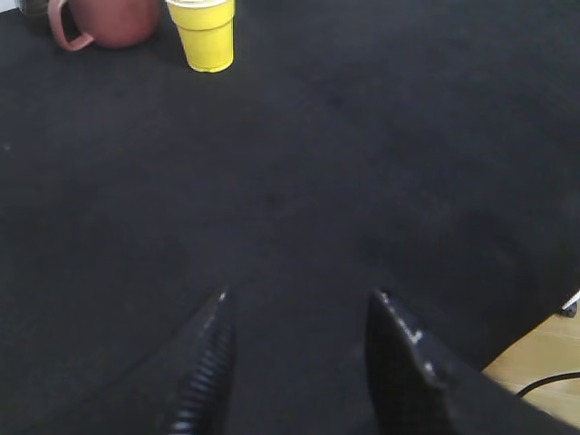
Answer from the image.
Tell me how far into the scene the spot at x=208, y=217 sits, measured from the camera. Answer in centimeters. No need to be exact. 32 cm
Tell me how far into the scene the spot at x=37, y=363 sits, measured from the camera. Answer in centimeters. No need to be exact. 26 cm
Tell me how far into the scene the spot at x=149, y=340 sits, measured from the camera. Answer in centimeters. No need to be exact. 27 cm
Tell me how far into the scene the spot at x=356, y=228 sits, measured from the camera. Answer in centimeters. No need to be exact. 32 cm
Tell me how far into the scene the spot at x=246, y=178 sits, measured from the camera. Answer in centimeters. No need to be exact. 35 cm
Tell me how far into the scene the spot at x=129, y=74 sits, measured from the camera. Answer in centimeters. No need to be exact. 43 cm
